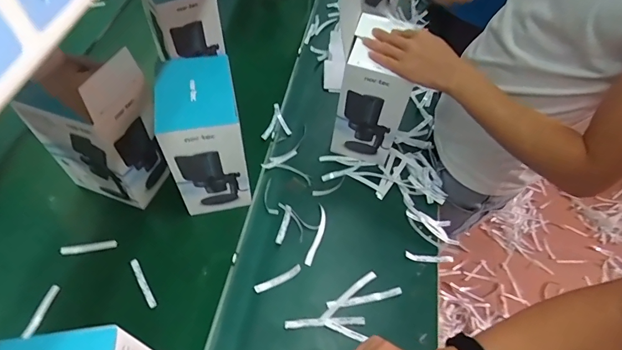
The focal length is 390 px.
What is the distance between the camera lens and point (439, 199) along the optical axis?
2.421 feet

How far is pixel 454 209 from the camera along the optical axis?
780mm

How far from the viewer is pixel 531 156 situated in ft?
1.776

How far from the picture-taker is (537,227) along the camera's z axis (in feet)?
5.222

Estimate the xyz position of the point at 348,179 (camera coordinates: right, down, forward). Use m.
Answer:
(0.076, 0.010, 0.780)

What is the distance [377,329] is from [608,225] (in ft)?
4.855

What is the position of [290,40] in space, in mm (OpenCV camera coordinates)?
(-62, -416, 1199)

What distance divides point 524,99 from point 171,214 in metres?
0.652

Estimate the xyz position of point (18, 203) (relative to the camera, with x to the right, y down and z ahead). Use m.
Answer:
(-0.540, 0.053, 0.725)

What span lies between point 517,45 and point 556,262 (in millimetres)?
1267

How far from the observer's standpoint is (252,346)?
59.6 centimetres

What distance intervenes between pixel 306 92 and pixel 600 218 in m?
1.453

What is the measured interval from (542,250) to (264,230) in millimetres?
1327

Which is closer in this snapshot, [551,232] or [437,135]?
[437,135]

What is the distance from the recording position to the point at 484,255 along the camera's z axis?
5.037ft

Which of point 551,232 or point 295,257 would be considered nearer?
point 295,257

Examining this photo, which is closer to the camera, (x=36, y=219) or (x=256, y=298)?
(x=256, y=298)

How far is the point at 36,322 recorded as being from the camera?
60.7 centimetres

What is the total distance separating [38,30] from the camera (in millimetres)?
135

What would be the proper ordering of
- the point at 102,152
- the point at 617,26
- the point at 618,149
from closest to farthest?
the point at 617,26
the point at 618,149
the point at 102,152

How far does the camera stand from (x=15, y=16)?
0.126 metres

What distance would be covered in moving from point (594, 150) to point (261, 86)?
1.011 metres

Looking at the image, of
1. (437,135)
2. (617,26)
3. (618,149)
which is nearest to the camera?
(617,26)
